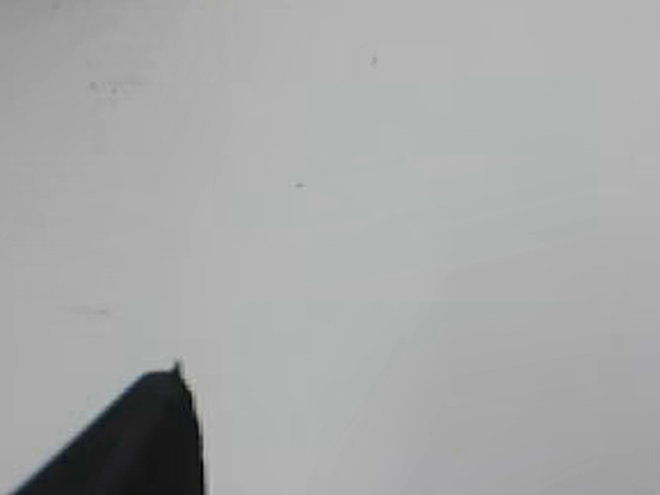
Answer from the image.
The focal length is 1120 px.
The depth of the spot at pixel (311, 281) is 38 cm.
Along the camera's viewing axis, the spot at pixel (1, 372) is 37 cm out.
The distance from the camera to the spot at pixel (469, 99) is 41 cm.
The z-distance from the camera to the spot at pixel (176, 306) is 38 cm.
